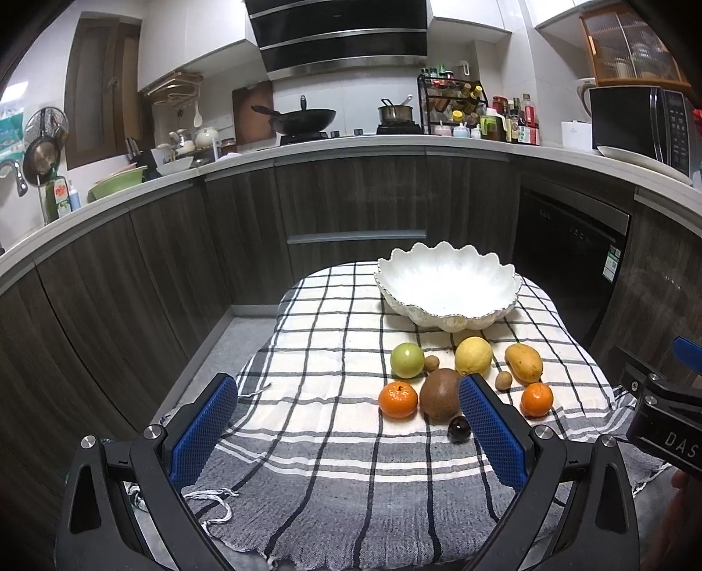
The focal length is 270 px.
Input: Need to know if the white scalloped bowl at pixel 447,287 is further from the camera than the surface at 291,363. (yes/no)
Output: Yes
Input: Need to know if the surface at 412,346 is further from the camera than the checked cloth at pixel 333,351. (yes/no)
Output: No
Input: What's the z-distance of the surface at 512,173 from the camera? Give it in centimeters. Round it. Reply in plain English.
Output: In this image, the depth of the surface at 512,173 is roughly 87 cm.
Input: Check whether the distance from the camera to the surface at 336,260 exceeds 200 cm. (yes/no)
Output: No
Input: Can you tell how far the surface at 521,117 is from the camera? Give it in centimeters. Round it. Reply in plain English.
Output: In this image, the depth of the surface at 521,117 is roughly 78 cm.
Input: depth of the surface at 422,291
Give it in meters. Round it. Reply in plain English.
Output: Measured from the camera, the surface at 422,291 is 0.55 m away.
